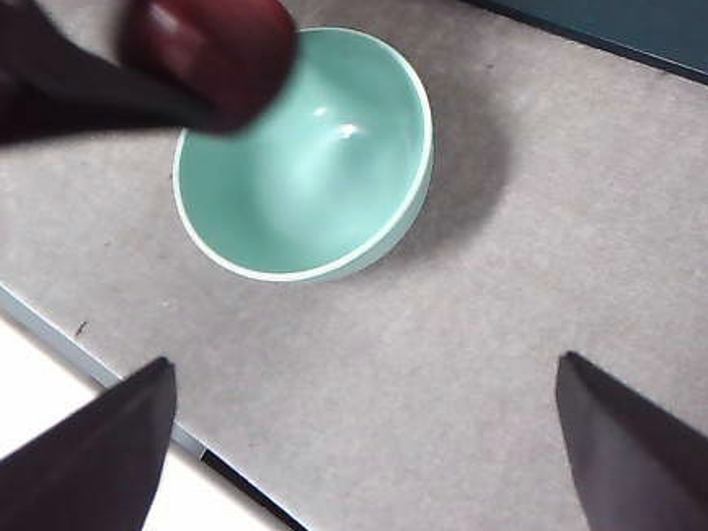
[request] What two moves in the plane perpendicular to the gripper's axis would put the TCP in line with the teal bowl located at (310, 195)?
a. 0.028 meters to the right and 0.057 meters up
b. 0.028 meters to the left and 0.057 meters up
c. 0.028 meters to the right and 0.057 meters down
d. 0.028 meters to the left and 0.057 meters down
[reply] d
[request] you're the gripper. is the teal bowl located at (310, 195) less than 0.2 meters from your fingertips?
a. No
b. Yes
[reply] a
